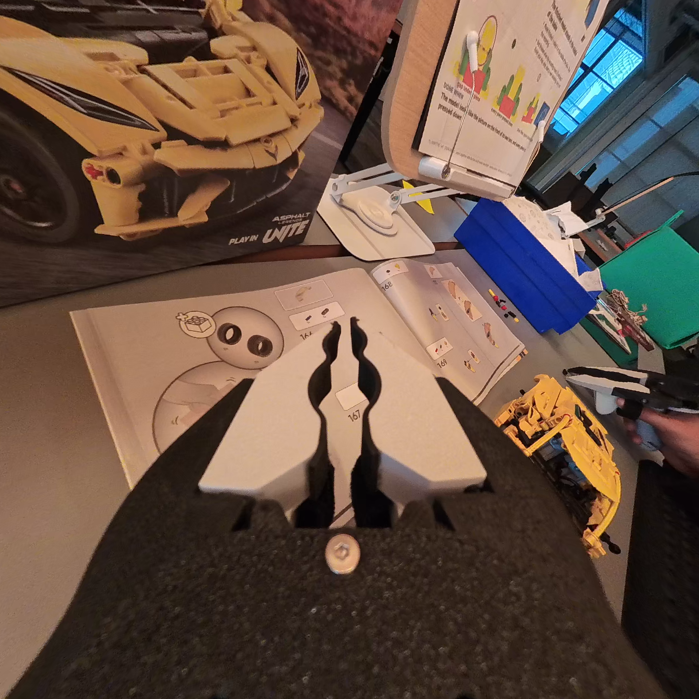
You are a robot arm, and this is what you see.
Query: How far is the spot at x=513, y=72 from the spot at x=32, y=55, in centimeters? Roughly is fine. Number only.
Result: 39
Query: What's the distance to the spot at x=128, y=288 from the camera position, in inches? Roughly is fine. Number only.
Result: 8
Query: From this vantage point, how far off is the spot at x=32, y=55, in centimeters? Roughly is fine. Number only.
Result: 10
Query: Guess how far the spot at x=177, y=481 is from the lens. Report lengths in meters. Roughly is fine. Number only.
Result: 0.06
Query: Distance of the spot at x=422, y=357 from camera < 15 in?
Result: yes
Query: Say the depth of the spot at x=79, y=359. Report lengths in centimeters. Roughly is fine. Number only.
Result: 17
